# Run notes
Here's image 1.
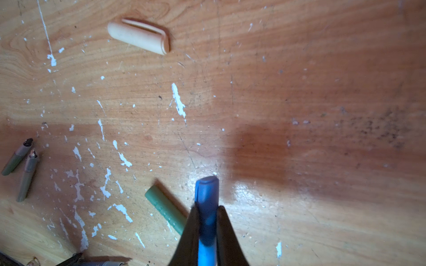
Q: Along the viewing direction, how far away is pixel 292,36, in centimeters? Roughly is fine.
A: 9 cm
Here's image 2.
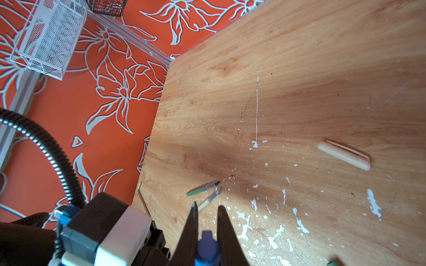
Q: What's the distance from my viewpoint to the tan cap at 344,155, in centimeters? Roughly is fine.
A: 20 cm
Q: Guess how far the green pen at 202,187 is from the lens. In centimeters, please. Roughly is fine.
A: 38 cm
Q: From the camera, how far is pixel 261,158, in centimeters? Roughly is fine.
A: 30 cm
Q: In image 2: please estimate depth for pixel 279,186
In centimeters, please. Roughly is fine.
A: 26 cm
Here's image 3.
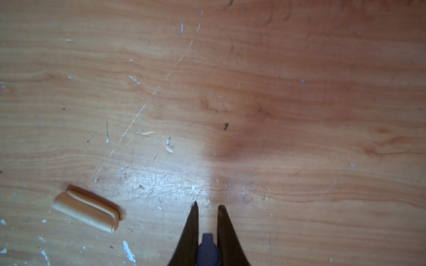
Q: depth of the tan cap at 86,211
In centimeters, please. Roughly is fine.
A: 13 cm
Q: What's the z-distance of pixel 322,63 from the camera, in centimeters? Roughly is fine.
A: 10 cm
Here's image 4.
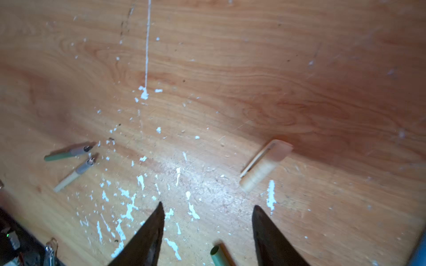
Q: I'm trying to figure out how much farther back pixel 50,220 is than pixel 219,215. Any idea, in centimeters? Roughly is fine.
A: 12 cm
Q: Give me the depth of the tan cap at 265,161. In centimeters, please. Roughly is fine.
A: 14 cm
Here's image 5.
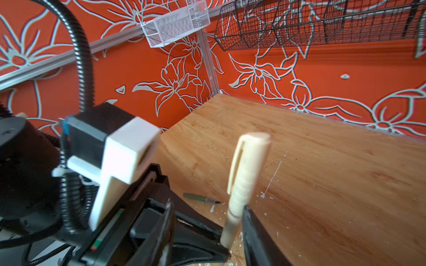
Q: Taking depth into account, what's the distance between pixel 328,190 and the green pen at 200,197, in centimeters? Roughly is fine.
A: 32 cm
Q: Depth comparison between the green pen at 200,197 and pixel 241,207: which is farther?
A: The green pen at 200,197
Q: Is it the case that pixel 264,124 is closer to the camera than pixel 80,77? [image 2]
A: Yes
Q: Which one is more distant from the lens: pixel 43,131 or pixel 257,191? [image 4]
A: Pixel 43,131
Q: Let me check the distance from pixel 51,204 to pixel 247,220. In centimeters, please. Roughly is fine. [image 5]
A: 17 cm
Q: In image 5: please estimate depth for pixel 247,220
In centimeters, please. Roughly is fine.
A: 8 cm
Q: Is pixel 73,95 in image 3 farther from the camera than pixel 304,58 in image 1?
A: Yes
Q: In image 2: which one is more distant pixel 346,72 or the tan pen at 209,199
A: The tan pen at 209,199
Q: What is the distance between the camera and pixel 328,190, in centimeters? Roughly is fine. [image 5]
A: 36 cm
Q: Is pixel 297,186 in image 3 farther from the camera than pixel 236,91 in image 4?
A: No
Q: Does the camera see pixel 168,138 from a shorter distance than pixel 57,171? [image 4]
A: Yes
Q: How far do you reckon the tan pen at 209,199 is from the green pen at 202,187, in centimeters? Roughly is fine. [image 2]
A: 3 cm
